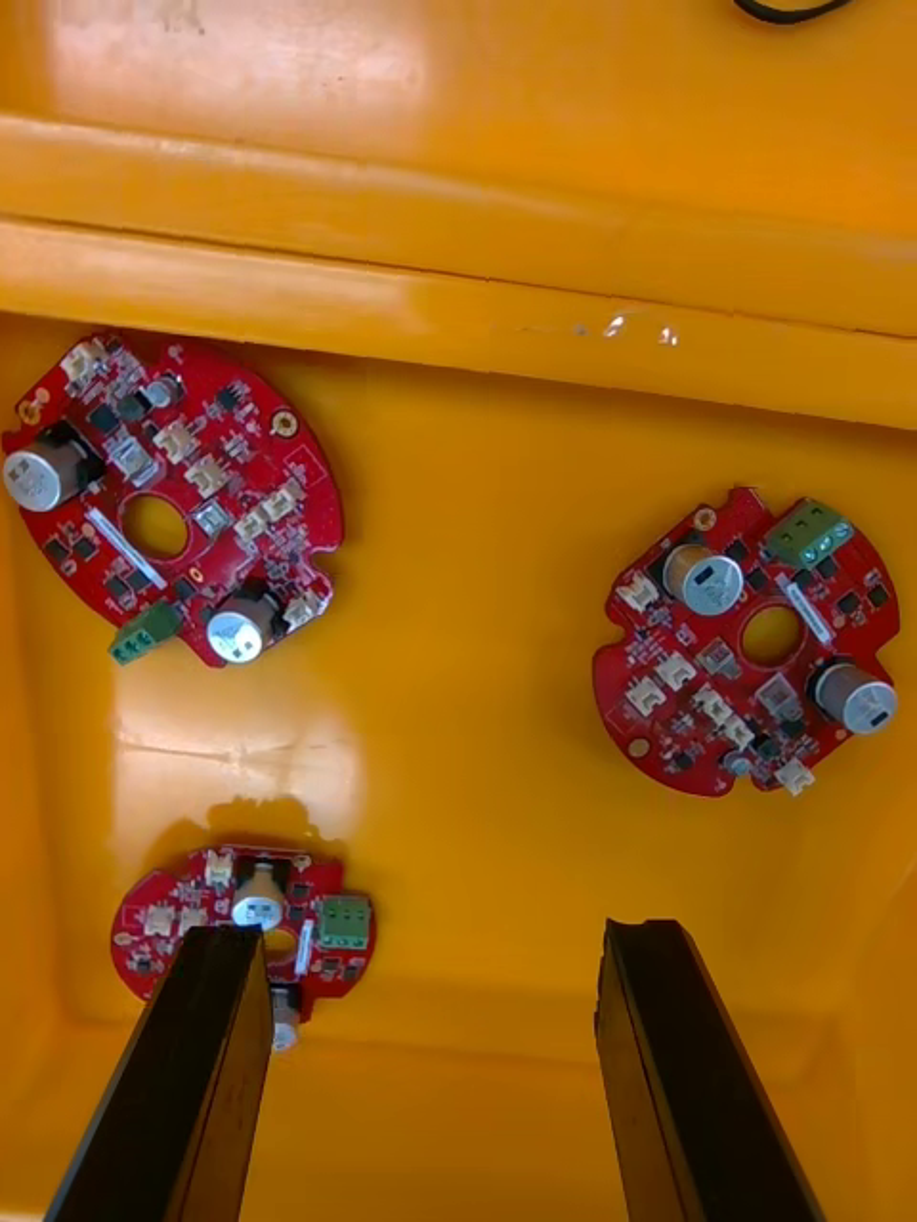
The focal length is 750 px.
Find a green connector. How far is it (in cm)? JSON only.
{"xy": [153, 625], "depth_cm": 20.8}
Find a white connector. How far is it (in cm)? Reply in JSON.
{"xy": [673, 673], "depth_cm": 20.7}
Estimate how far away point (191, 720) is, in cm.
23.7
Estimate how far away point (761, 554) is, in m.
0.20
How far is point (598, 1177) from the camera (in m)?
0.27
